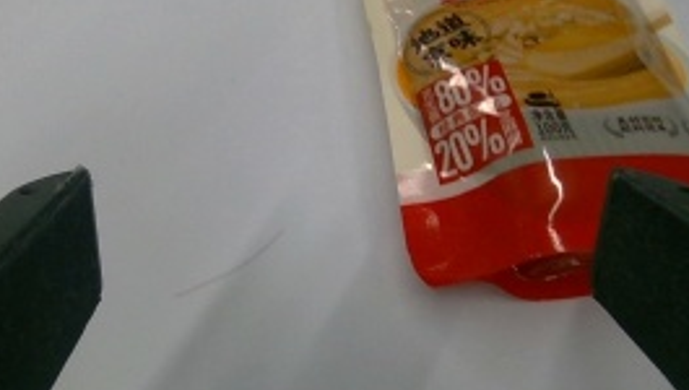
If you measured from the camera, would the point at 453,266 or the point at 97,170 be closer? point at 453,266
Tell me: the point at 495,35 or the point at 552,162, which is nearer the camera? point at 552,162
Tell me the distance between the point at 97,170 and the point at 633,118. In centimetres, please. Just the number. 13.5
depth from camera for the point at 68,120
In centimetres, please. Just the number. 15.8
